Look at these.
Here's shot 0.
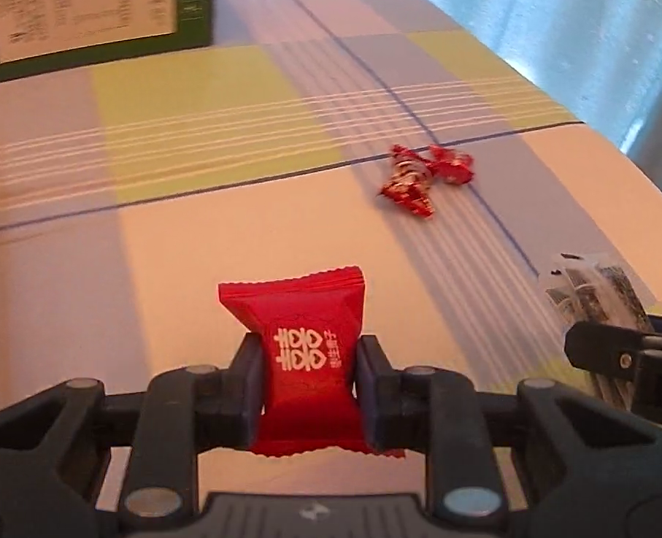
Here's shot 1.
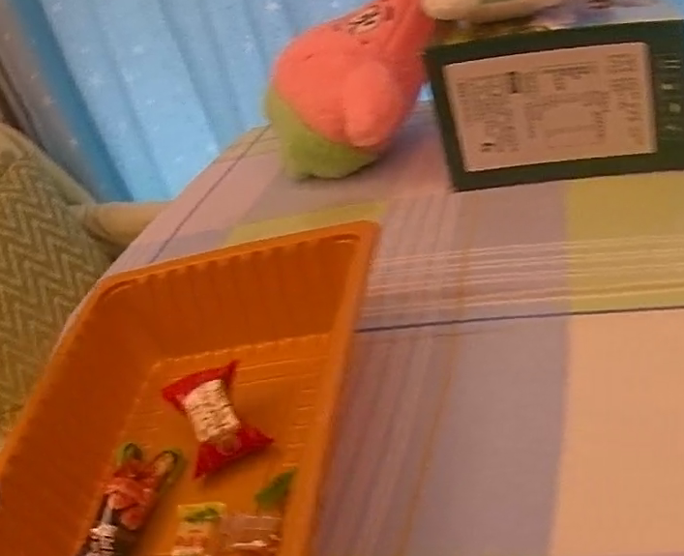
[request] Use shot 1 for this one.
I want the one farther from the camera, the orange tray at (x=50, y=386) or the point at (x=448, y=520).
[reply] Probably the orange tray at (x=50, y=386).
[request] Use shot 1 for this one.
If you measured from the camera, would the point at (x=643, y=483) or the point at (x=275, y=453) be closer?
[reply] That would be the point at (x=643, y=483).
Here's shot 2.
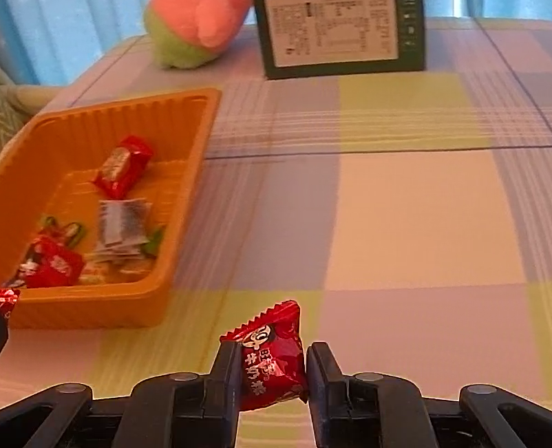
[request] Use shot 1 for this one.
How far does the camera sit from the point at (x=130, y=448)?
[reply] The point at (x=130, y=448) sits about 42.6 cm away.
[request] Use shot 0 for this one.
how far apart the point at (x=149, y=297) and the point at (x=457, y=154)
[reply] 21.6 cm or so.
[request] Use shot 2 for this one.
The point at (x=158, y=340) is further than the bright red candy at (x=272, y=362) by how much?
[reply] Close to 21.0 cm.
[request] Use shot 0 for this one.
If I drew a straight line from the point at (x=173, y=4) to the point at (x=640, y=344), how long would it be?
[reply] About 40.6 cm apart.
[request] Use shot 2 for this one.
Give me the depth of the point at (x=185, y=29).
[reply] It's about 65.8 cm away.
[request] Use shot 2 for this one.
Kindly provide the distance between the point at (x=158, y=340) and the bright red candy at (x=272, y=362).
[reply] Estimated: 22.9 cm.
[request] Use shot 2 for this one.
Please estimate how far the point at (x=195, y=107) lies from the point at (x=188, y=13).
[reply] 23.1 cm or so.
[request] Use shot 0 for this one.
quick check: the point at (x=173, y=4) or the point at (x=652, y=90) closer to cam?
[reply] Pretty sure it's the point at (x=173, y=4).
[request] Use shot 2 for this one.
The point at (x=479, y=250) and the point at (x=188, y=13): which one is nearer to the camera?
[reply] The point at (x=479, y=250) is the nearer one.
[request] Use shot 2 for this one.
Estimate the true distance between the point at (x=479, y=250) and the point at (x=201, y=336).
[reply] ~21.4 cm
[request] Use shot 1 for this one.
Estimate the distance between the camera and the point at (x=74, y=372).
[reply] I'd estimate 45.5 cm.
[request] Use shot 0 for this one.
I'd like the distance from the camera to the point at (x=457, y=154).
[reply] 35.1 cm from the camera.
